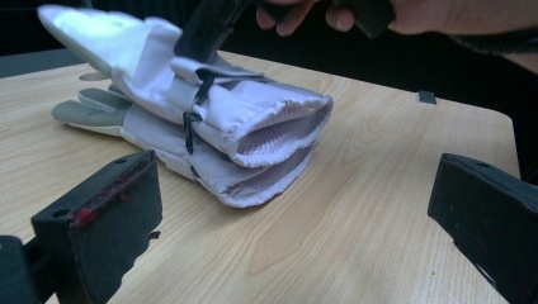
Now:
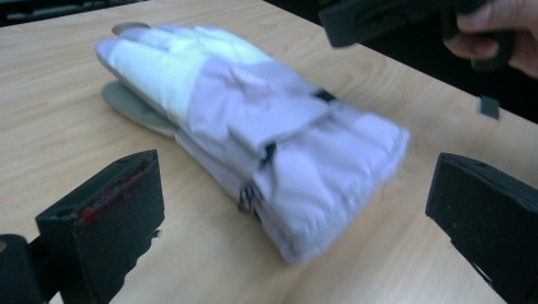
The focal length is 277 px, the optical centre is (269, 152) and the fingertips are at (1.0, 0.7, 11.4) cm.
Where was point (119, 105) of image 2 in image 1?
[67, 115]
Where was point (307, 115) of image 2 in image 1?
[243, 72]
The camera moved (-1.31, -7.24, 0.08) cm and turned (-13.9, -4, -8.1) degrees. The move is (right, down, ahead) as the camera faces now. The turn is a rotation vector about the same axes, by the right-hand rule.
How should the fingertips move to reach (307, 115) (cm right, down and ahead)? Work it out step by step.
Same point in image 1: (243, 72)
Lens distortion: small
Corrected for the turn = (243, 72) rotated by (13.9, 4, 8.1) degrees = (279, -9)
Disparity in y = -9 - 115 = -124 px
Pixels from centre = -9 - 152 = -161 px
Depth = (focal length * move down - pixels from centre * move ahead) / disparity = (277 * (-7.24) - (-161) * 0.08) / (-124) = (-2005.48 - (-12.88)) / (-124) = -1992.6 / (-124) = 16.1 cm
Right of the camera = (x - centre x) * depth / focal length = (307 - 269) * 16.1 / 277 = 2.2 cm
Down from the camera = (y - centre y) * depth / focal length = (115 - 152) * 16.1 / 277 = -2.2 cm
From the fingertips = (right, down, depth) - fingertips = (2.2, -2.2, 16.1) - (1.0, 0.7, 11.4) = (1.2, -2.9, 4.7) cm
If I closed now, would that point be between the fingertips? no
